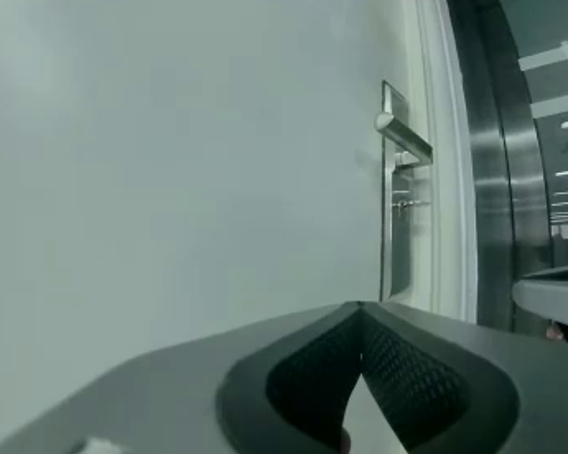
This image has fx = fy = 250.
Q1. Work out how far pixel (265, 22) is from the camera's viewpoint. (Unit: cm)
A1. 20.8 centimetres.

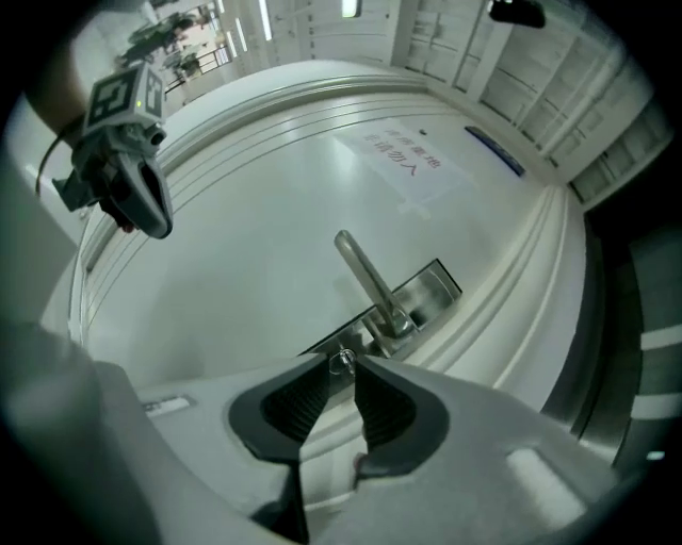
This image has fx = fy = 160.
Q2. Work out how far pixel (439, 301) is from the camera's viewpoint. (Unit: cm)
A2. 21.0 centimetres.

